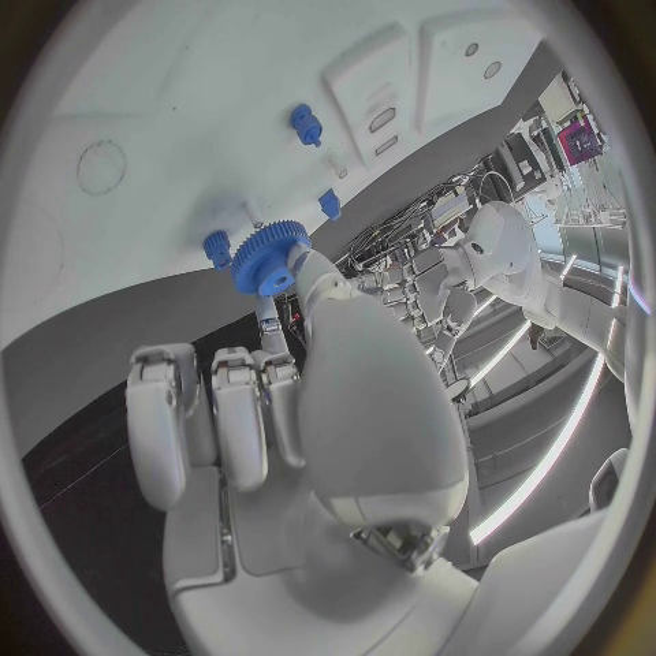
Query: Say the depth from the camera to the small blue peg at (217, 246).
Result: 125 millimetres
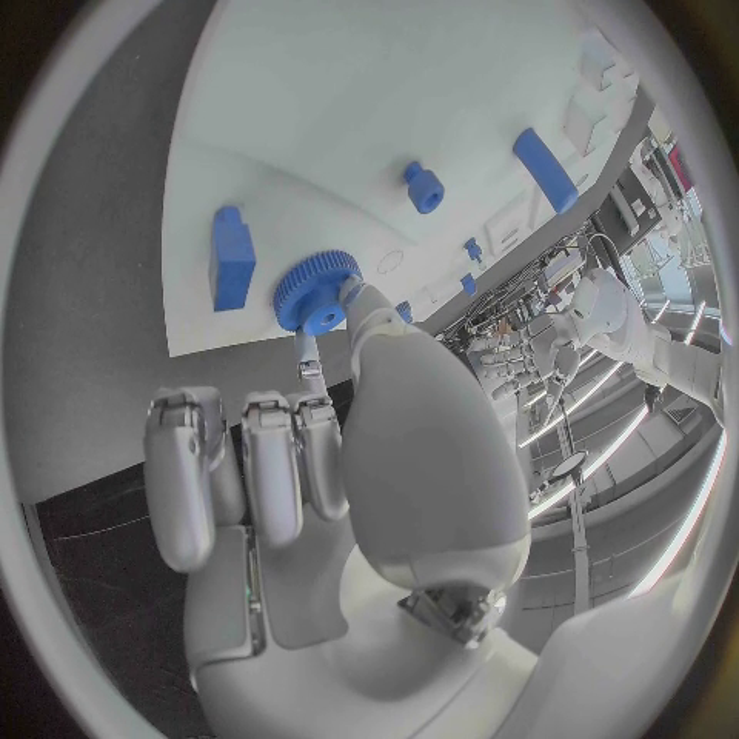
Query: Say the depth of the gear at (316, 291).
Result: 118 millimetres
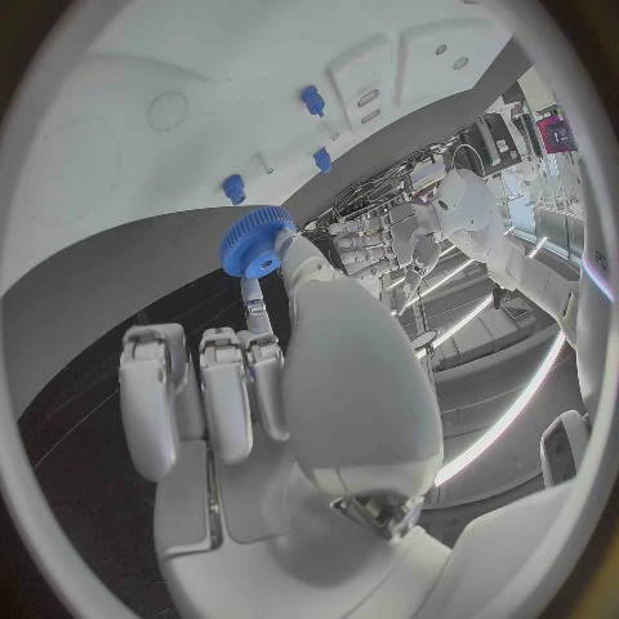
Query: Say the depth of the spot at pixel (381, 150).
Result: 290 millimetres
